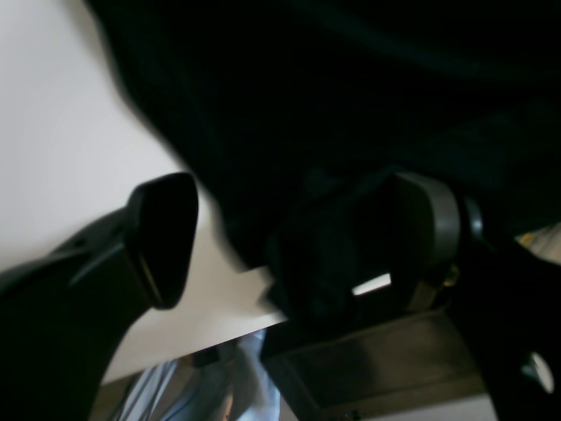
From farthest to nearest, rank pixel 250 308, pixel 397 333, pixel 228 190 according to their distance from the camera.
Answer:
pixel 397 333, pixel 250 308, pixel 228 190

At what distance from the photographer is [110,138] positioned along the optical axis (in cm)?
17.8

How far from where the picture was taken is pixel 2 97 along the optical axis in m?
0.181

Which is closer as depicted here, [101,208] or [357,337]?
[101,208]

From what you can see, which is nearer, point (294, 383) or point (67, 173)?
point (67, 173)

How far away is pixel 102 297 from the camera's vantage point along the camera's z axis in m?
0.073

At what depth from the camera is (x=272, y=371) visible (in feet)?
2.055

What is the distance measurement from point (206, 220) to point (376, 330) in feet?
1.514

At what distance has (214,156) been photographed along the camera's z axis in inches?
5.82

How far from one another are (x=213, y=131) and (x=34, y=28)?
106 millimetres

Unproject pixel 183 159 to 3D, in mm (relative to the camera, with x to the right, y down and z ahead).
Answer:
(-47, -25, 159)

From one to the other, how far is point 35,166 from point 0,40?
0.219ft

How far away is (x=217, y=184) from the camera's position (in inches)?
6.06

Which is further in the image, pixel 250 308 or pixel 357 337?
pixel 357 337

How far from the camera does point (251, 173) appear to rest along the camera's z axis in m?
0.149

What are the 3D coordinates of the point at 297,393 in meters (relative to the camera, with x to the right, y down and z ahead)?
(0.034, 0.373, 0.640)

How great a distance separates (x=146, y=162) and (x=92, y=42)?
0.061 m

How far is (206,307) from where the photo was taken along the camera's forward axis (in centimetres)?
21.8

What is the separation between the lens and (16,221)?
21.7 cm

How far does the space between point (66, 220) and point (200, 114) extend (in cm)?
13.1

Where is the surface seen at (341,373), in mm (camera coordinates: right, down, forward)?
(117, 311, 594)

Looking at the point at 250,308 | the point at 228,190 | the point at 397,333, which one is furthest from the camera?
the point at 397,333

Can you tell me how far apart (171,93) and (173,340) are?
0.178 m
